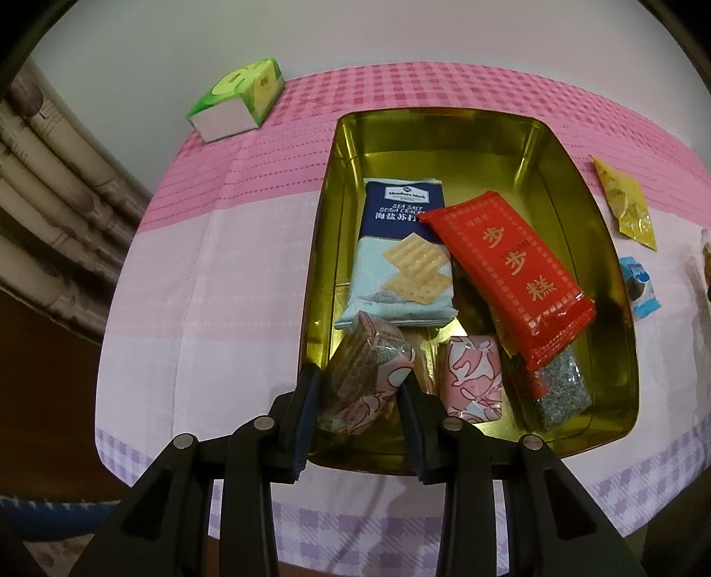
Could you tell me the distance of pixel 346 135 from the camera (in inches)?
7.48

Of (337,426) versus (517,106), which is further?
(517,106)

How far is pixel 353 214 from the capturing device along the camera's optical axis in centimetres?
19.2

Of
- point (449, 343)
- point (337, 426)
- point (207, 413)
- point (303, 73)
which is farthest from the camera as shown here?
point (303, 73)

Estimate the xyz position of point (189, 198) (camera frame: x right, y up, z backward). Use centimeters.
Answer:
(-19.2, 11.8, -25.6)

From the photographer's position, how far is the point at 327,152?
235 millimetres

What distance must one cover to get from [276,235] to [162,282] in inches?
5.08

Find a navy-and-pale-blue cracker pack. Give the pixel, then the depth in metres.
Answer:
(400, 248), 0.146 metres

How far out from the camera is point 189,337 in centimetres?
18.8

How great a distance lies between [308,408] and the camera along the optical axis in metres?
0.090

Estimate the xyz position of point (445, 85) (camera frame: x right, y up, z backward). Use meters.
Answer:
(0.115, 0.279, -0.259)

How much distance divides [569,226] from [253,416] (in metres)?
0.261

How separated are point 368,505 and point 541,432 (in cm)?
11.0

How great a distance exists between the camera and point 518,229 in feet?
0.437

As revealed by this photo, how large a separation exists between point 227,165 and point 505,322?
1.018ft

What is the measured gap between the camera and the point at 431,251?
14.4 cm

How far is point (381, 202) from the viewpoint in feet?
0.544

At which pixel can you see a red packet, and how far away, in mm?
(510, 270), 123 mm
